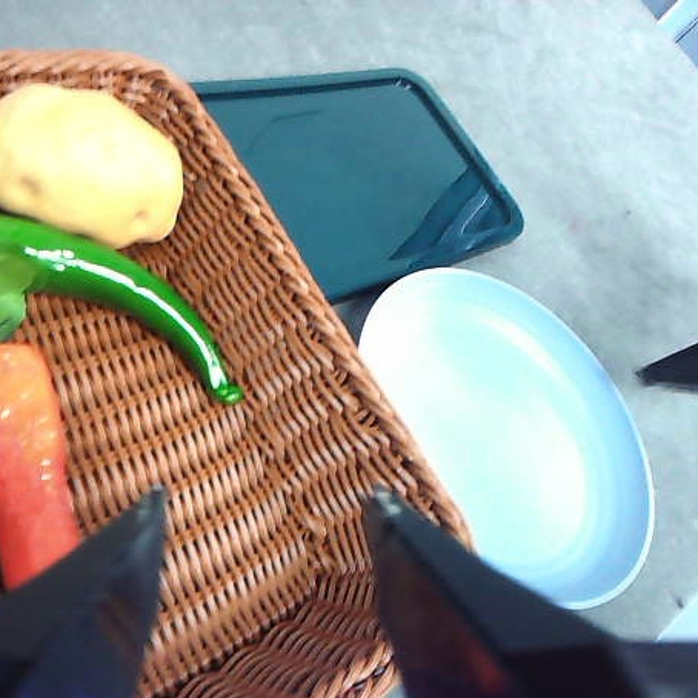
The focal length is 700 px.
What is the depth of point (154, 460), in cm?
30.1
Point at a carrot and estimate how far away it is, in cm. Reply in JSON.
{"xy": [8, 455], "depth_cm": 24.3}
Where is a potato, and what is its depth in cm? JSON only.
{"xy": [76, 163], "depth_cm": 28.6}
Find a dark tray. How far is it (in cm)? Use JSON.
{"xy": [357, 171], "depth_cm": 47.1}
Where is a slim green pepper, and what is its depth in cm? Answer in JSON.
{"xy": [74, 275], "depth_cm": 29.7}
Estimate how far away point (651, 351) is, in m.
0.524
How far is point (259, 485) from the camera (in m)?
0.319
